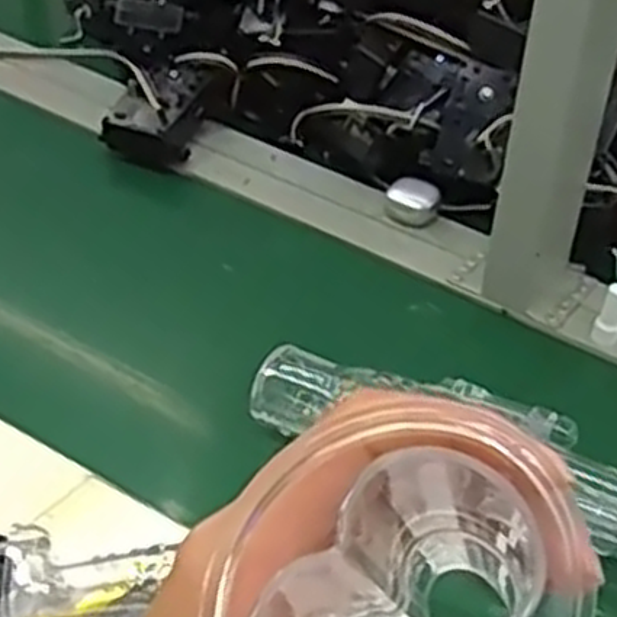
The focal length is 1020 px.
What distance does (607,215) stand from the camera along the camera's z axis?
867 millimetres

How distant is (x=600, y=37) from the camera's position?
0.65 metres

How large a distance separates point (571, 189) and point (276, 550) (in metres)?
0.61

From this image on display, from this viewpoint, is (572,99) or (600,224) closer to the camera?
(572,99)

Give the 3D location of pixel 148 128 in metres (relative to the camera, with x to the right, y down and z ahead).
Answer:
(-0.133, -0.152, 0.889)

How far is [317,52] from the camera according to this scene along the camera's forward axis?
0.96 metres

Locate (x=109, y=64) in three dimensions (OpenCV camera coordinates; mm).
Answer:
(-188, -234, 1014)

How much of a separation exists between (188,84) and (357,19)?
0.16 metres

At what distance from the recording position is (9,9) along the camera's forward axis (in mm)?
2170

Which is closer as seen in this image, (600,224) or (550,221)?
(550,221)

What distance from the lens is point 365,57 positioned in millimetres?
902

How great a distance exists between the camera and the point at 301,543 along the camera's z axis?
0.19 metres

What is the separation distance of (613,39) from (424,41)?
25.5cm

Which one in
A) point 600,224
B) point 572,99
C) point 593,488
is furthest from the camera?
point 600,224

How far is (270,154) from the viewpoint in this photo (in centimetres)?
93.8

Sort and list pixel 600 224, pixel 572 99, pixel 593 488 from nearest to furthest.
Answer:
pixel 593 488 → pixel 572 99 → pixel 600 224

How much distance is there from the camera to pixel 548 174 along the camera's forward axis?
0.70 metres

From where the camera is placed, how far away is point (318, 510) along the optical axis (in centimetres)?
19.4

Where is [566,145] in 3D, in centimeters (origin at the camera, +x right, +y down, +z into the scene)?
(17.9, -11.3, 69.3)

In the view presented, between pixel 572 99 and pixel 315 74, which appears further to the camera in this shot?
pixel 315 74

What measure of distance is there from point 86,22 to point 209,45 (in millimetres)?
194

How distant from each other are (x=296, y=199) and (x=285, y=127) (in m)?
0.09

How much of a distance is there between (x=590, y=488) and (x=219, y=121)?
1.796ft
